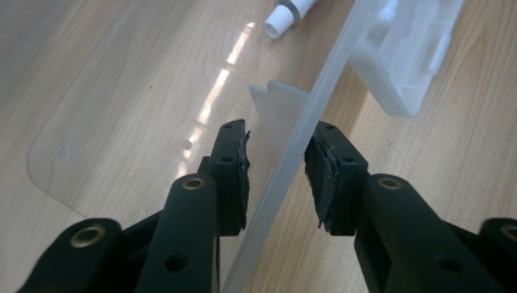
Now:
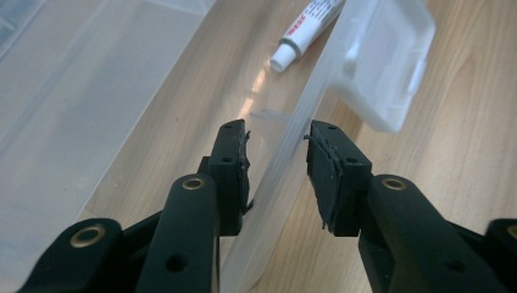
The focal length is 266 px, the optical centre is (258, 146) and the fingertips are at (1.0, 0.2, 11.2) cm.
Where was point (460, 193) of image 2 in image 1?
[460, 183]
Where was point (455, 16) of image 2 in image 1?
out of view
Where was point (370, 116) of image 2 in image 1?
[388, 97]
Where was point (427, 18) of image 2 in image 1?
out of view
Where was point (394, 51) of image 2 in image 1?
[416, 21]
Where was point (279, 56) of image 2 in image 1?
[275, 20]
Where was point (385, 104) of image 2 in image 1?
[401, 83]
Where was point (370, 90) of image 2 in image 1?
[388, 66]
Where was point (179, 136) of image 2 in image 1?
[154, 107]
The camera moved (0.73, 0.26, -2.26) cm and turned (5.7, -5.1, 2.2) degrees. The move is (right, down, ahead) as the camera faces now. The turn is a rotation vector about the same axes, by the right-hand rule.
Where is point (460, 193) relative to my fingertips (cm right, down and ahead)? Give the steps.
Same point in image 1: (460, 183)
Lens distortion: small
Corrected for the turn = (460, 183) rotated by (-5.7, 5.1, -2.2) degrees = (506, 205)
Disparity in x = 506 - 460 = 46 px
Pixels from centre = 506 - 258 = 248 px
Depth = (focal length · move right - pixels from centre · move ahead) / disparity = (266 · 0.73 - 248 · (-2.26)) / 46 = (194.18 - (-560.48)) / 46 = 754.66 / 46 = 16.4 cm
Right of the camera = (x - centre x) · depth / focal length = (460 - 258) · 16.4 / 266 = 12.5 cm
Down from the camera = (y - centre y) · depth / focal length = (193 - 146) · 16.4 / 266 = 2.9 cm
From the fingertips = (right, down, depth) - fingertips = (12.5, 2.9, 16.4) - (1.0, 0.2, 11.2) = (11.5, 2.7, 5.2) cm
Would the fingertips close on that exact spot? no
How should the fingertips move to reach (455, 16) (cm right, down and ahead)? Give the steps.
Same point in image 1: out of view, so can't triangulate
Depth by eye ≈ 19.9 cm
Right of the camera ≈ 14.9 cm
Down from the camera ≈ -9.9 cm
From the fingertips = (right, down, depth) - fingertips = (14.9, -9.9, 19.9) - (1.0, 0.2, 11.2) = (13.9, -10.1, 8.7) cm
Would the fingertips close on that exact spot? no
